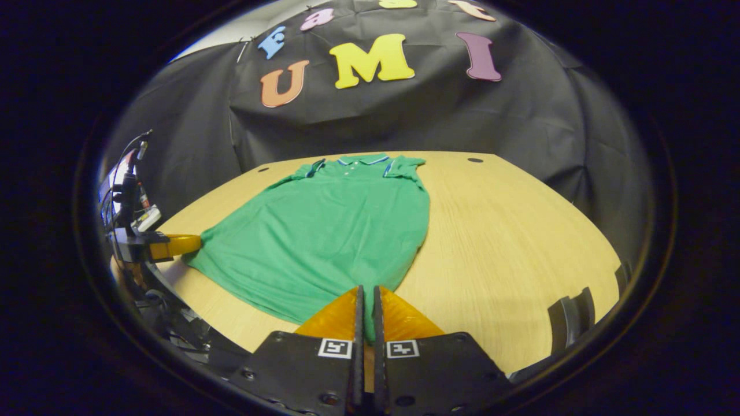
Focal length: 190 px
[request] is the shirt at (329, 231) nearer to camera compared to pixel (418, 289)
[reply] no
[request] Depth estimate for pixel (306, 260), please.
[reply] 21.1 centimetres or so.
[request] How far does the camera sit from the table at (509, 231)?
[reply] 21.2 centimetres from the camera.
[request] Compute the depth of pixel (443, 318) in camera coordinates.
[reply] Estimated at 12.9 centimetres.
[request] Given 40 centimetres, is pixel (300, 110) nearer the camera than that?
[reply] no
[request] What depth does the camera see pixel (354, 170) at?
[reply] Pixel (354, 170) sits about 49.9 centimetres away.
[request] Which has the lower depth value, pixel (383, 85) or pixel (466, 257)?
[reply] It looks like pixel (466, 257) is nearer.
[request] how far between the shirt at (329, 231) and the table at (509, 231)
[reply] About 26.5 centimetres apart.
